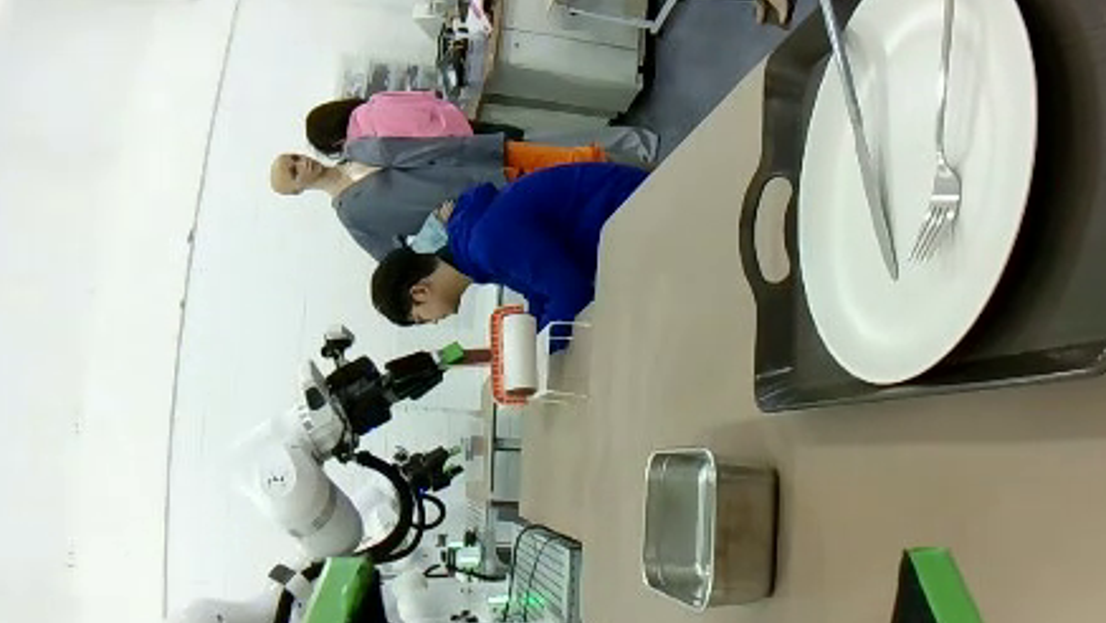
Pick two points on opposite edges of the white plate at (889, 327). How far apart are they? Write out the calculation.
Real span: about 21.1 cm
Edge pixels: (881, 384), (941, 24)
Span in the image = sqrt((941 - 881)^2 + (384 - 24)^2) = 365 px
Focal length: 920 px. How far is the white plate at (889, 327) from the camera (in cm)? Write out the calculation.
Distance = focal length * real span / span in the image = 920 * 21.1 / 365 = 53.2 cm
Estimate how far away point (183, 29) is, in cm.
473.7
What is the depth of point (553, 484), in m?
2.60
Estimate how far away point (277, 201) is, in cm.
489.1
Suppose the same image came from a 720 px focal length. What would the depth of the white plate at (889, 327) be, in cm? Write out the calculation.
Distance = focal length * real span / span in the image = 720 * 21.1 / 365 = 41.6 cm
